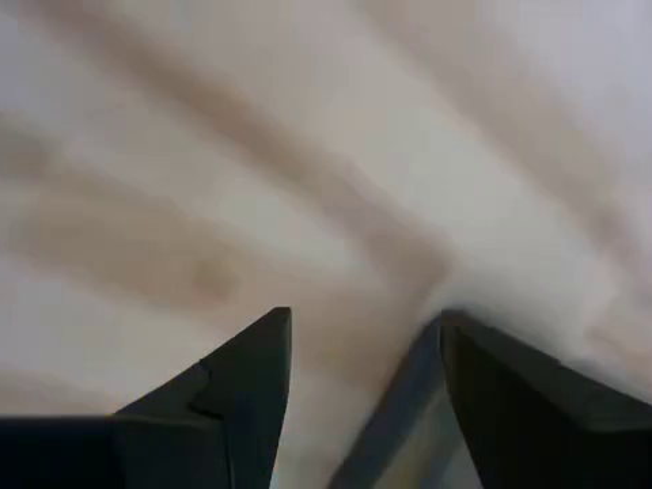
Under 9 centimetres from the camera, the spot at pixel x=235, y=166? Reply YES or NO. NO
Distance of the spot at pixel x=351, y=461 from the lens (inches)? 10.1
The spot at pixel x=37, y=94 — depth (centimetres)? 13.8
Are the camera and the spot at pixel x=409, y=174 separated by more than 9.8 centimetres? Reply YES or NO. YES
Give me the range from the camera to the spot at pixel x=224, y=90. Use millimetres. 156
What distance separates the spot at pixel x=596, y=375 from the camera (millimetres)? 309
